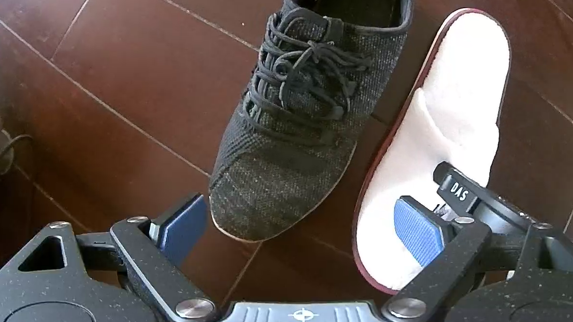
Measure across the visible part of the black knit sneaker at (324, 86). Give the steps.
Actual size ≈ 9.5 cm
Edges: (259, 55), (372, 109)
Size in pixels = √((372 - 259)² + (109 - 55)²) = 125 px
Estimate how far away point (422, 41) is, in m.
0.336
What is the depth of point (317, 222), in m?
0.322
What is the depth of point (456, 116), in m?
0.303
